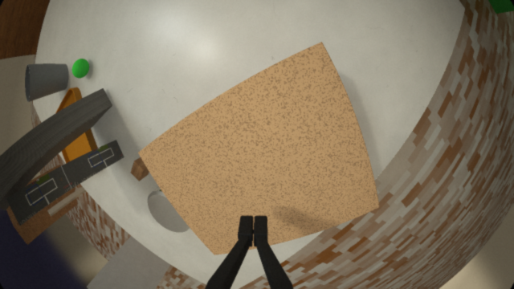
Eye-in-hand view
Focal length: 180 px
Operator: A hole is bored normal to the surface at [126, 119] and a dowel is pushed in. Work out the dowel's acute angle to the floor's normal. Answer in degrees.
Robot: 0°
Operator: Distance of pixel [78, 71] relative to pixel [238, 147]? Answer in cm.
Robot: 35.4 cm
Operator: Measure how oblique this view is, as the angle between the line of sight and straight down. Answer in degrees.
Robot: 21°
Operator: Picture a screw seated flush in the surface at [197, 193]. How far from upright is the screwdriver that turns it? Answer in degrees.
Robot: 0°
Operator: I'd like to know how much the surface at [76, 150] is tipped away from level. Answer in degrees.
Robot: 0°
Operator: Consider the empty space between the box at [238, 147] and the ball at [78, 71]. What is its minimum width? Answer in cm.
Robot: 24.8 cm
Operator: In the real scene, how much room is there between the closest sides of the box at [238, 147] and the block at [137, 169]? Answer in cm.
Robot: 7.6 cm
